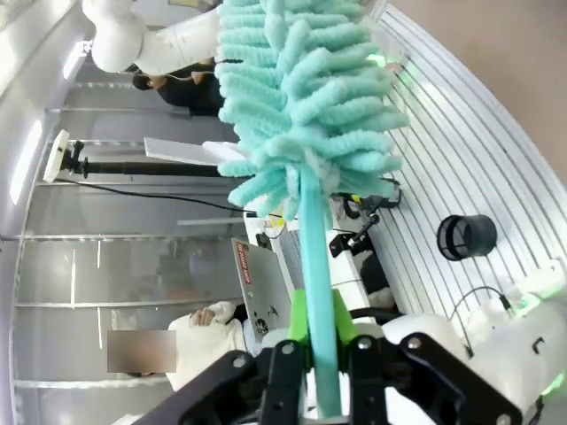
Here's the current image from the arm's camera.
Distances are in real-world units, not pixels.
[request] Checking: how far is the spot at pixel 17,290 from the spot at pixel 63,35? Roughly is fine.
[reply] 9 feet
[request] Where along the depth axis is the spot at pixel 34,220, counting from the camera? Roughly is fine.
[reply] 7 feet
[request] For the spot at pixel 63,35 and the spot at pixel 188,353, which is farther from the camera?
[reply] the spot at pixel 63,35
[request] For this image, determine the depth of the spot at pixel 79,15. Roughly is fine.
[reply] 10 feet
